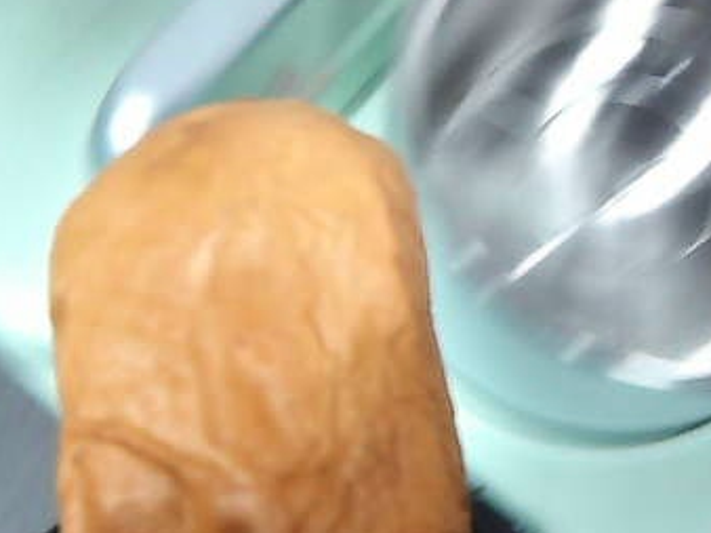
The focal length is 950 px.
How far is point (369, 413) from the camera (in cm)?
9.9
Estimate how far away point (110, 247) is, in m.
0.106
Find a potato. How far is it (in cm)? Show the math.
Position in the image: (266, 475)
Edge pixels: (59, 483), (459, 448)
Span in pixels = √((459 - 59)² + (483 - 448)²) = 402 px
True span ≈ 4.3 cm
Distance from the camera = focal length · true span / span in pixels = 950 · 4.3 / 402 = 10.2 cm
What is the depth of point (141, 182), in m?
0.110
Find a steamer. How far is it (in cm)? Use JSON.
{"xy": [682, 144], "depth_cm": 28.8}
